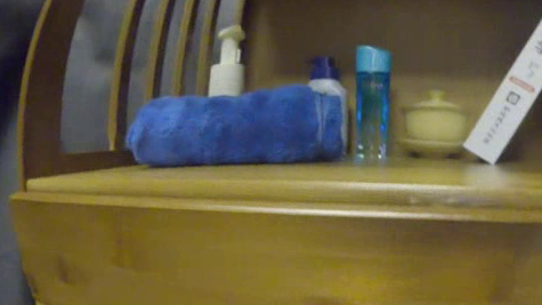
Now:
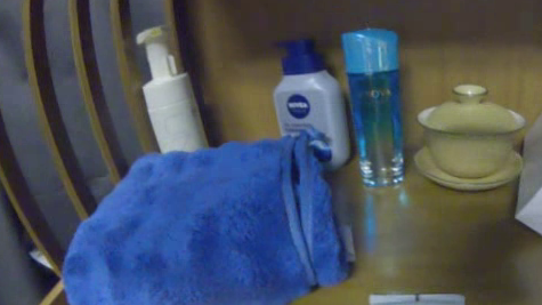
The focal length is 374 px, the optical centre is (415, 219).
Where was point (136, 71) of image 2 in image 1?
[210, 59]
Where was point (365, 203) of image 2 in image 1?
[356, 163]
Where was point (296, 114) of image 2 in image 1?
hidden
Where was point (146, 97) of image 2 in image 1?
[211, 75]
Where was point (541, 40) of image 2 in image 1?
[489, 72]
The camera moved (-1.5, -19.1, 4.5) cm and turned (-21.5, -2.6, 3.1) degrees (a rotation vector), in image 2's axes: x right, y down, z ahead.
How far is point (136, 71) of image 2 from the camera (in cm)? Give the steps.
Match in image 1: (210, 59)
Lens distortion: too large to triangulate
Depth ≈ 22.8 cm
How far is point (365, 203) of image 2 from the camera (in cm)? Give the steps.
Match in image 1: (356, 163)
Lens distortion: too large to triangulate
Depth ≈ 27.9 cm
